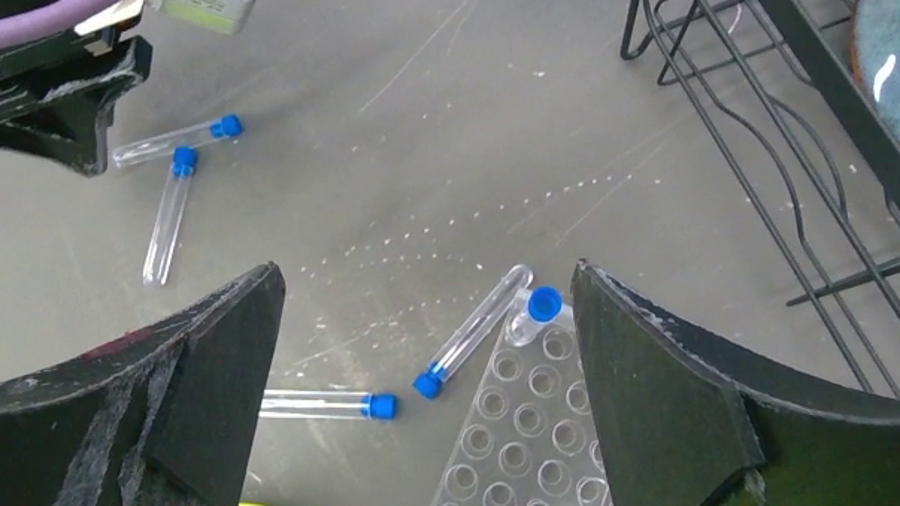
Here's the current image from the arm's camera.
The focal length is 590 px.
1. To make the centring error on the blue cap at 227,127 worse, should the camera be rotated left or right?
right
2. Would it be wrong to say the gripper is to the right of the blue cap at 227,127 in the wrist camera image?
no
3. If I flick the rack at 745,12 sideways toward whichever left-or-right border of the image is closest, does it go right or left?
right
